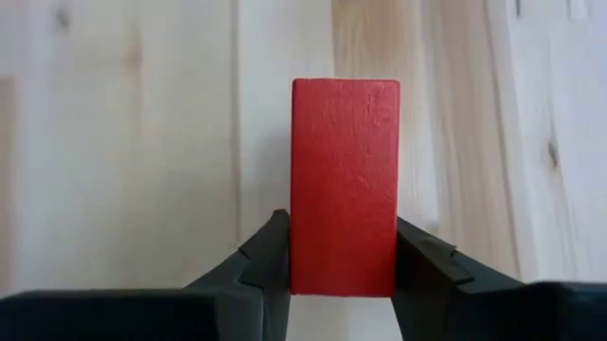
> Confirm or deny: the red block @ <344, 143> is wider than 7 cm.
No.
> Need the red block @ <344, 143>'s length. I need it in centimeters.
6.0
